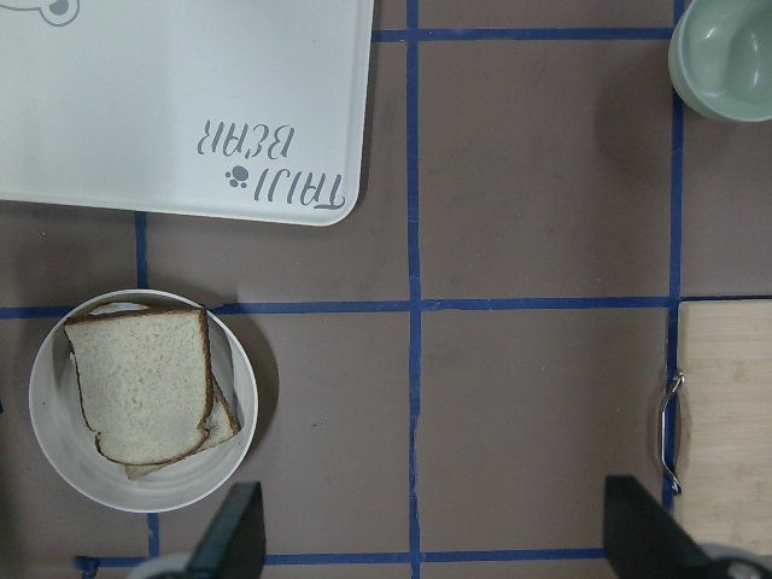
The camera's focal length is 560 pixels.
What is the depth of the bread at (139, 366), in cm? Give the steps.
Real size ≈ 13.6 cm
Edge pixels: (133, 311), (152, 463)
Apparent size = √((152 - 133)² + (463 - 311)²) = 153 px
Distance = focal length · real size / apparent size = 560 · 13.6 / 153 = 49.8 cm
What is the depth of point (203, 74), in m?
0.489
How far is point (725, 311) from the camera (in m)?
0.501
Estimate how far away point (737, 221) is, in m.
0.507
